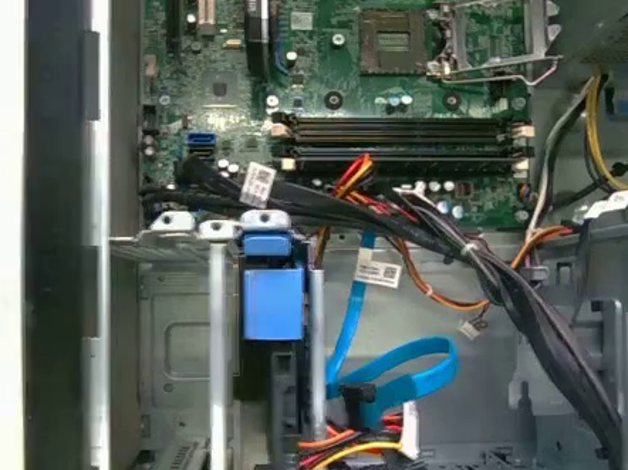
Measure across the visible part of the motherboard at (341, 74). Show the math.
Real span ≈ 23.4 cm
Edge pixels: (142, 71), (526, 78)
Span in pixels = √((526 - 142)² + (78 - 71)²) = 384 px
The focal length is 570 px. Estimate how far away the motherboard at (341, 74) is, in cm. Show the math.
Distance = focal length · real span / span in pixels = 570 · 23.4 / 384 = 34.7 cm
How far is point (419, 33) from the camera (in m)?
0.356
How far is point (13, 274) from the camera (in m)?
0.363
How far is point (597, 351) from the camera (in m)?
0.291
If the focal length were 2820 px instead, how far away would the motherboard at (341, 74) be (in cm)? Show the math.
Distance = focal length · real span / span in pixels = 2820 · 23.4 / 384 = 171.8 cm
